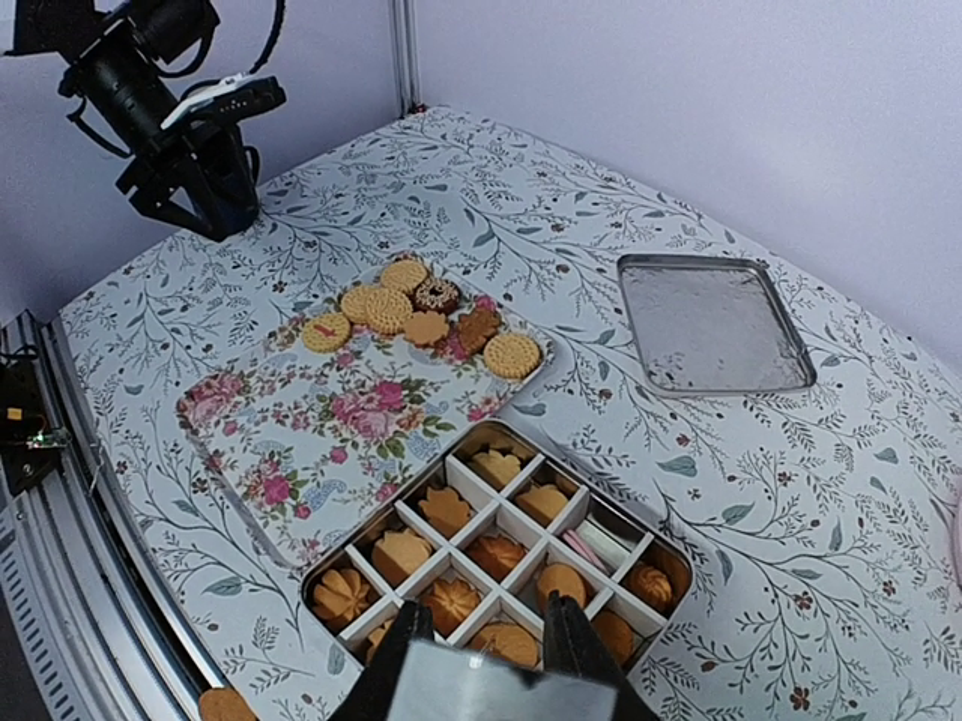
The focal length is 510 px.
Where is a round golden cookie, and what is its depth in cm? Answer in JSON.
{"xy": [513, 353], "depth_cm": 44.1}
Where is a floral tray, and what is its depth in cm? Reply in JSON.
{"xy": [308, 436], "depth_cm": 40.0}
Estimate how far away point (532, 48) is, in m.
0.645
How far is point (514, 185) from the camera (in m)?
0.648
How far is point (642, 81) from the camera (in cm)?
57.0
